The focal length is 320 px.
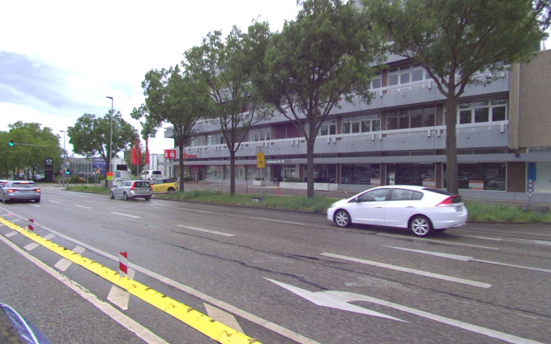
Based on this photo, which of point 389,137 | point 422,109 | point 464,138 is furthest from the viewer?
point 389,137

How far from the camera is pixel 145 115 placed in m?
24.8

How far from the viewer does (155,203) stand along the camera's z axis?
2396 centimetres

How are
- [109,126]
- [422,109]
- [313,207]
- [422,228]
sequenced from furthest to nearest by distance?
[109,126], [422,109], [313,207], [422,228]

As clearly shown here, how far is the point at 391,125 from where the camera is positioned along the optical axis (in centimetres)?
2926

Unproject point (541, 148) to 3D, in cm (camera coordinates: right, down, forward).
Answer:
(1855, -160, 2187)

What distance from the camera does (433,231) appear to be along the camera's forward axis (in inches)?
335

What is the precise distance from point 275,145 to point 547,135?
2648 cm

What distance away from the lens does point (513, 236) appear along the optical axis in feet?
30.6

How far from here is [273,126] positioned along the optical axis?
133ft

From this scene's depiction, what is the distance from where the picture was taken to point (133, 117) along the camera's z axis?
24.2 metres

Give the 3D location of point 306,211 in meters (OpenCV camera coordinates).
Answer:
(1.53, 1.88, 15.62)

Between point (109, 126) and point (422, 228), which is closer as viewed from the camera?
point (422, 228)

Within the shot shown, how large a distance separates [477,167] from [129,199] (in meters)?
37.3

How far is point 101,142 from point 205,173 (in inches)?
647

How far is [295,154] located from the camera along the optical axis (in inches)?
1420

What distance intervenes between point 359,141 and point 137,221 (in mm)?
22975

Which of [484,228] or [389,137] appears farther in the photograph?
[389,137]

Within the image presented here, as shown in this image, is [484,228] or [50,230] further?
[50,230]

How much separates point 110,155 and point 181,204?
23752mm

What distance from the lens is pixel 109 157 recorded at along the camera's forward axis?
136ft

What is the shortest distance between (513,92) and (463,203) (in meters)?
19.1

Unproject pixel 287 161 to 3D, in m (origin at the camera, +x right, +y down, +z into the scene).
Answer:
(1.56, -1.42, 42.18)
